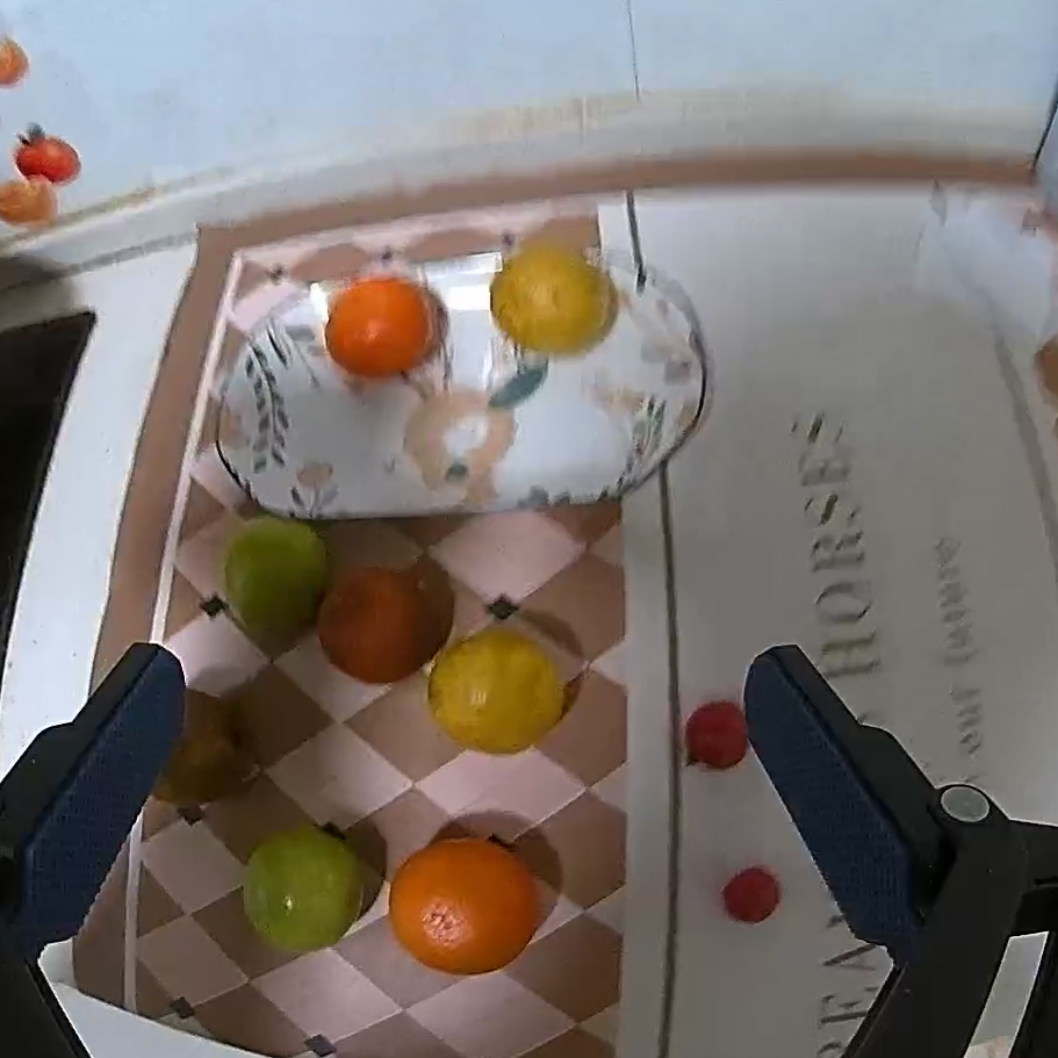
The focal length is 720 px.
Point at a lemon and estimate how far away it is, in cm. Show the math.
Location: (496, 696)
Opposite edges: (437, 723), (551, 666)
Span in pixels = √((551 - 437)² + (723 - 666)²) = 127 px
True span ≈ 5.4 cm
Distance from the camera = focal length · true span / span in pixels = 720 · 5.4 / 127 = 30.6 cm
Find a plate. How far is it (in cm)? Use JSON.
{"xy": [482, 429], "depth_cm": 38.7}
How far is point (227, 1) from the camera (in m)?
0.358
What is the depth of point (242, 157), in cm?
48.0
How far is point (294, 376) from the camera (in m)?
0.431
